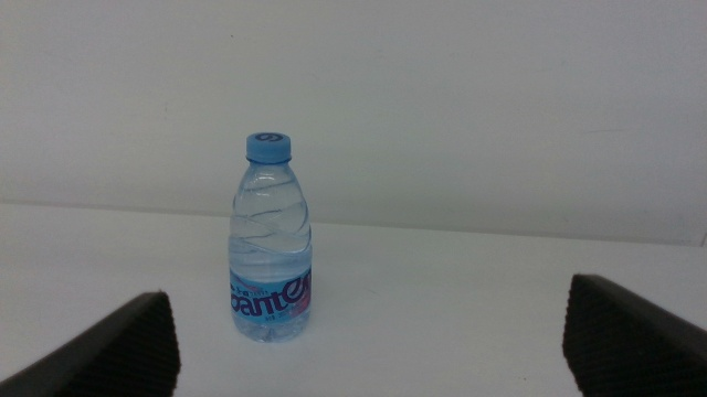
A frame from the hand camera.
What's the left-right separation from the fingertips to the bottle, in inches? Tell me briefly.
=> Estimate: 2.6 in to the left.
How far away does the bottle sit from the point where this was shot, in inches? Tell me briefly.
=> Close to 14.3 in.
